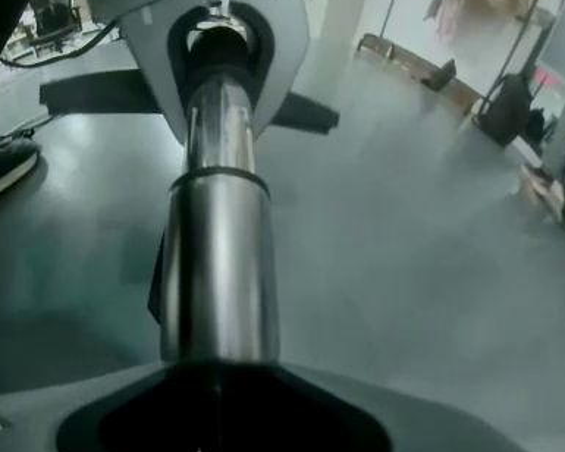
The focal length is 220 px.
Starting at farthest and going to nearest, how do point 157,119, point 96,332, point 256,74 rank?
point 157,119 > point 96,332 > point 256,74

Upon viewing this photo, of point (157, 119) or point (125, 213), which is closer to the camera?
point (125, 213)

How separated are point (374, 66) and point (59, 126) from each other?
1.590 metres

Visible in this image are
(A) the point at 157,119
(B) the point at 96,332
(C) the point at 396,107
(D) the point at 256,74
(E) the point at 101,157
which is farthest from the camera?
(C) the point at 396,107

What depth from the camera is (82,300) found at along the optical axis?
0.160 metres

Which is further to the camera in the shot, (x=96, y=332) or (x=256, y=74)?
(x=96, y=332)

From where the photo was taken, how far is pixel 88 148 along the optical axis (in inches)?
11.44

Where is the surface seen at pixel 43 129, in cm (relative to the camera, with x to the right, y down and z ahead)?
(-51.9, -24.4, 30.2)

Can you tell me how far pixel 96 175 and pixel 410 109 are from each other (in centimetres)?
99.1

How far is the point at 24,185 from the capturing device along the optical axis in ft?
0.695

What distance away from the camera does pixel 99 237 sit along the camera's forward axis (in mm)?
206

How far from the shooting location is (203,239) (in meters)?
0.094

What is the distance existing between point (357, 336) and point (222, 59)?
0.257 metres

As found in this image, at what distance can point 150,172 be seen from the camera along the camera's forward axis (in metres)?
0.287

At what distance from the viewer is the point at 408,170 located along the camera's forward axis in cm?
45.3

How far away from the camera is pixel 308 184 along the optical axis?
0.342 metres

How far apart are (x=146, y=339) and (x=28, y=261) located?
19.4 cm

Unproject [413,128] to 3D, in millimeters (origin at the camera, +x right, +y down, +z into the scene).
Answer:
(402, -293, 637)

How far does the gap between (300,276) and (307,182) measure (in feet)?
0.517

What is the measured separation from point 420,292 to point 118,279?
36.3cm

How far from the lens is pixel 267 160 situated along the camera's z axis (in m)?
0.355

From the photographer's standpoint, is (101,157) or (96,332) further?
(101,157)

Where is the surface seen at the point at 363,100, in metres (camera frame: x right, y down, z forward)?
(0.266, -0.392, 0.670)
